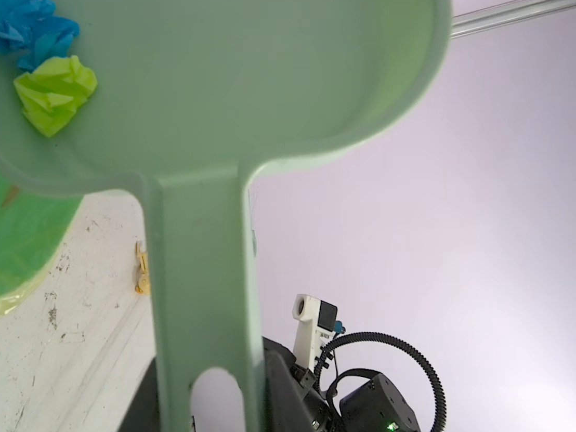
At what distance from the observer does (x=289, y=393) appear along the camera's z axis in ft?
0.248

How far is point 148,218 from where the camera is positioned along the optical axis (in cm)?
7.7

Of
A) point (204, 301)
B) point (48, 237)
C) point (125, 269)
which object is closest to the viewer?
point (204, 301)

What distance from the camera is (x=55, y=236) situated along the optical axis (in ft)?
0.481

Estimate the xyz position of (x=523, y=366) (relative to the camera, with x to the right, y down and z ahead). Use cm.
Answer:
(43.1, 25.9, 80.3)

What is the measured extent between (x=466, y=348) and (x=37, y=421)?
2.505 ft

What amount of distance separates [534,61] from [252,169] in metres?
0.890

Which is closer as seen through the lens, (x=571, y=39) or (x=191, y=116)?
(x=191, y=116)

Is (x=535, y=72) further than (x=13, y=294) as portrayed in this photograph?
Yes

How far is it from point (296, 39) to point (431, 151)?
745mm

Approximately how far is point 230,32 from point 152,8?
0.107 feet

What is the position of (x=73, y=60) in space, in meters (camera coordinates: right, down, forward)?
(-0.076, -0.052, 0.108)

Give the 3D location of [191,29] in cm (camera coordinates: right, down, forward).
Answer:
(-3.6, -6.4, 11.9)

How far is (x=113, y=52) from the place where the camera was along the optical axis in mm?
118

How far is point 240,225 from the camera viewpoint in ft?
0.268

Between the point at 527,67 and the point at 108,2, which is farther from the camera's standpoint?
the point at 527,67

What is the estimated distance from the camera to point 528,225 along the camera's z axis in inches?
31.13

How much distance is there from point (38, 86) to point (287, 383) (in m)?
0.116

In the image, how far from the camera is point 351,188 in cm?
82.0

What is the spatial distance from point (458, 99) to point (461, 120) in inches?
1.70

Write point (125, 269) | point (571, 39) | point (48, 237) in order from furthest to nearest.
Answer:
point (571, 39) → point (125, 269) → point (48, 237)

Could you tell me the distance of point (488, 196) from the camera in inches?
31.30

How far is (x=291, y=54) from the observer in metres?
0.118
